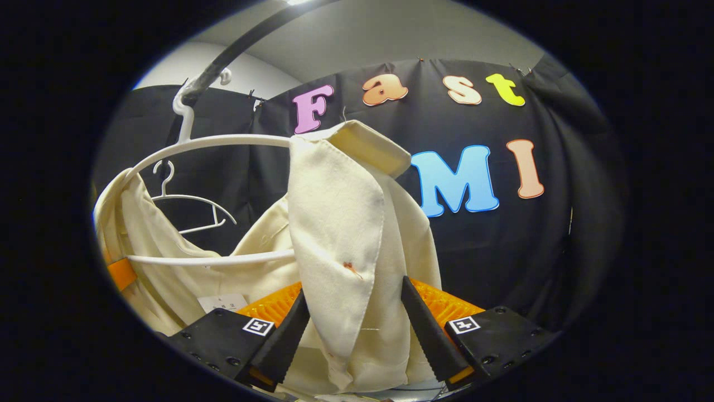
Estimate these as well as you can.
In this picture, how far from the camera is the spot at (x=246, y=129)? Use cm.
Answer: 97.7
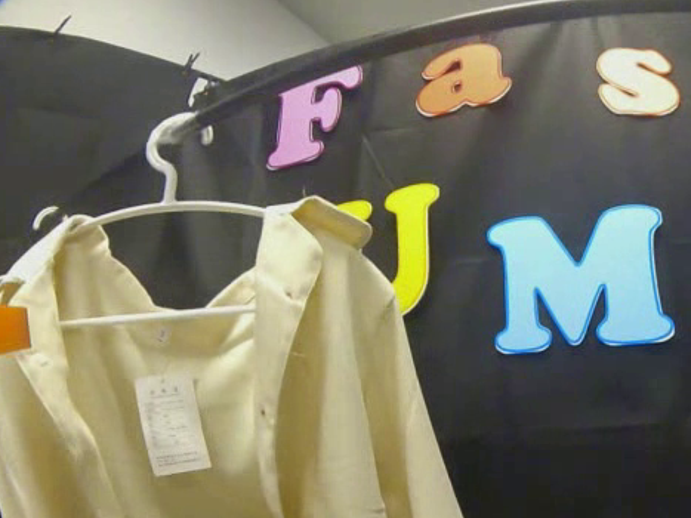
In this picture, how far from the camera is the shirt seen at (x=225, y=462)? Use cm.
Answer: 37.1
